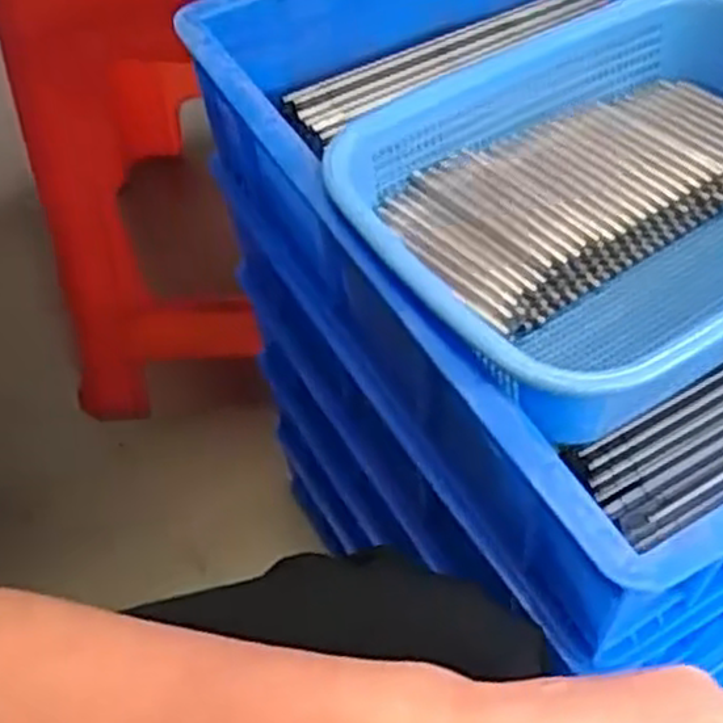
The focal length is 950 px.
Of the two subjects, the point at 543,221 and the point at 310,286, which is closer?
the point at 543,221

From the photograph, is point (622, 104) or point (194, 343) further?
point (194, 343)

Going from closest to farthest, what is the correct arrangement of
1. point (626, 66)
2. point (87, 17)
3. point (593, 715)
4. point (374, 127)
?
point (593, 715) → point (374, 127) → point (626, 66) → point (87, 17)

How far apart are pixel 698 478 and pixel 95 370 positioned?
2.093ft

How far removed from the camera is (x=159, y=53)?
69.5cm

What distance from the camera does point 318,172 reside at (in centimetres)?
45.4

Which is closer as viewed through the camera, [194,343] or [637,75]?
[637,75]

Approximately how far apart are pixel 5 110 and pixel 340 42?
65.6 centimetres

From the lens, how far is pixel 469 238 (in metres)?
0.473

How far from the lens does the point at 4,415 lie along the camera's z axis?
1057 mm

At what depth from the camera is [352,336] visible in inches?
21.12

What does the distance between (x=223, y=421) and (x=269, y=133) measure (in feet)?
1.801

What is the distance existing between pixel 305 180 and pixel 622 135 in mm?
192

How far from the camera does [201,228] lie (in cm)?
119.4

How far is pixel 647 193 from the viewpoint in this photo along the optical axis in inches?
19.60

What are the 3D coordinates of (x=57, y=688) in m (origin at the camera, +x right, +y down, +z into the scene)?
(-0.097, 0.105, 0.312)

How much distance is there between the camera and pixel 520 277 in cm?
45.3

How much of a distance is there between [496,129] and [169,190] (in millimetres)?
721

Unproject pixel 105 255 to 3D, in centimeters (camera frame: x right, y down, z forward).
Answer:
(-22.1, -9.2, 85.5)

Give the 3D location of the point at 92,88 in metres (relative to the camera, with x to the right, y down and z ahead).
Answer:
(-0.201, -0.206, 0.743)

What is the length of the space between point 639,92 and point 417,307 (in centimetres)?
25.1

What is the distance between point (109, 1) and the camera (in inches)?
26.41

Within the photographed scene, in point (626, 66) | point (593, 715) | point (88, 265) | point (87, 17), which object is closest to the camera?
point (593, 715)
